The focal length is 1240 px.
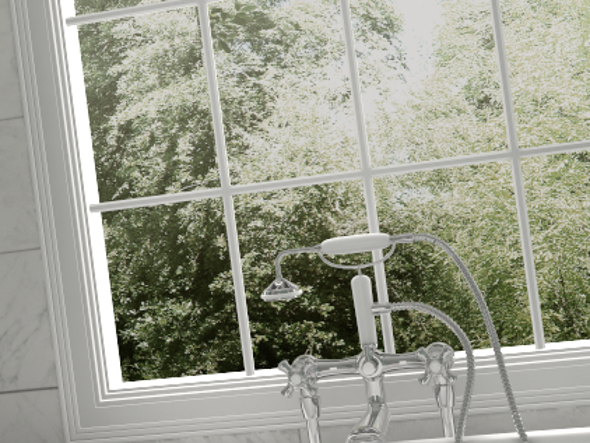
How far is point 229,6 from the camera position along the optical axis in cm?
846

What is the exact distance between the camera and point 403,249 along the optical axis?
8.33 meters

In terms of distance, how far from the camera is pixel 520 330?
8.21m

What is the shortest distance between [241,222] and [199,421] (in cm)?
523

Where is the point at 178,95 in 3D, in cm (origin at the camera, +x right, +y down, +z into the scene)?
(-81, -88, 857)

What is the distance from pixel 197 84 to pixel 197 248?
114 cm

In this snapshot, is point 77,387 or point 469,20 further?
point 469,20

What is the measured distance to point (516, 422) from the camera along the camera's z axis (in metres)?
2.90

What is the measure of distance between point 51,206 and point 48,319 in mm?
313

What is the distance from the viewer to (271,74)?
332 inches

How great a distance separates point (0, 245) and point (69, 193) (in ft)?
0.82

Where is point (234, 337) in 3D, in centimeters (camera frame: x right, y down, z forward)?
(-42, 80, 860)

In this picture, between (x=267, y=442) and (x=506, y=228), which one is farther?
(x=506, y=228)

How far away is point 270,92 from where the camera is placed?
8.44m

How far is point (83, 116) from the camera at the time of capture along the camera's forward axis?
3423 mm

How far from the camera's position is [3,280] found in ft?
11.2

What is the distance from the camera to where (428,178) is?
827 centimetres

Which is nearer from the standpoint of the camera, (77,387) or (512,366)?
(512,366)

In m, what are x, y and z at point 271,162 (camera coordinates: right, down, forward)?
(-0.16, -0.40, 8.47)

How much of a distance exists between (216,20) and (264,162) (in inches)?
41.1

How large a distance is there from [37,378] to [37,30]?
3.15ft

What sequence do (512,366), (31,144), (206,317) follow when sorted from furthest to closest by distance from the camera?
1. (206,317)
2. (31,144)
3. (512,366)

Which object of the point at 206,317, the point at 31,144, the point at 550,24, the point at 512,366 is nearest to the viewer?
the point at 512,366
